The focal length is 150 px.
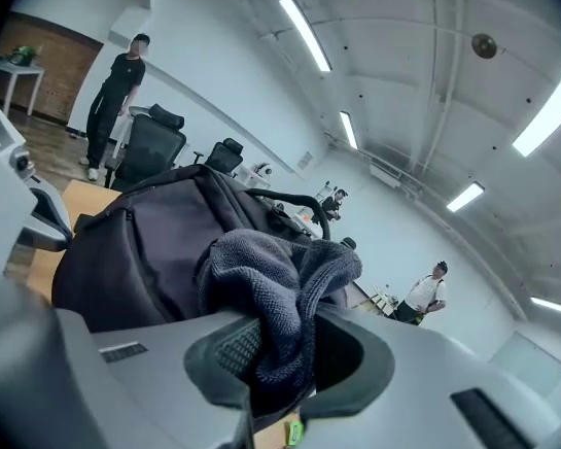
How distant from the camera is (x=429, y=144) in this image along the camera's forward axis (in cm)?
206.7

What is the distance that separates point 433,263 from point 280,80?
5.72 m

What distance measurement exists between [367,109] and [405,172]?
1.68m

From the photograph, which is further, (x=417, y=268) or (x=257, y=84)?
(x=417, y=268)

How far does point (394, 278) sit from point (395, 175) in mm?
2694

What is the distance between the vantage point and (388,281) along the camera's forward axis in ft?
11.33

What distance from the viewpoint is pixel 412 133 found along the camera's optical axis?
87.68 inches

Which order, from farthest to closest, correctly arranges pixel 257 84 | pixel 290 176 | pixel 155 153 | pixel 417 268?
pixel 290 176 → pixel 417 268 → pixel 257 84 → pixel 155 153

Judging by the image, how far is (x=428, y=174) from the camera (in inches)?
110.38

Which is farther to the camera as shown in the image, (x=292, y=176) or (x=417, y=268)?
(x=292, y=176)

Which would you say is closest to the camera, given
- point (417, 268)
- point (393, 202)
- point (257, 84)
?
point (257, 84)

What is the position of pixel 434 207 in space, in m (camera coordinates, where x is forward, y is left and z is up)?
(2.778, -3.751, 0.427)

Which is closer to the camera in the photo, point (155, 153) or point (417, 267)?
point (155, 153)

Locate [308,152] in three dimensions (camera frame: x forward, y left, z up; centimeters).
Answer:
(462.5, -85.6, 227.2)

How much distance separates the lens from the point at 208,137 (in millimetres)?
2831

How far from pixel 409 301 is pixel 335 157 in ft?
15.40

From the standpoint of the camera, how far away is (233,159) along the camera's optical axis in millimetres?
2499

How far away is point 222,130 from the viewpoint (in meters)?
2.90

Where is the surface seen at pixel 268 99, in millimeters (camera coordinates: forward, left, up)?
(2904, 314, 2751)

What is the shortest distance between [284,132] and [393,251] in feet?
14.05

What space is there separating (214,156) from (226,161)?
0.23 m

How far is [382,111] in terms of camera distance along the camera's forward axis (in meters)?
2.35

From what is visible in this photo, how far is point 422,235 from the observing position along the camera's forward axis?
3.14 m
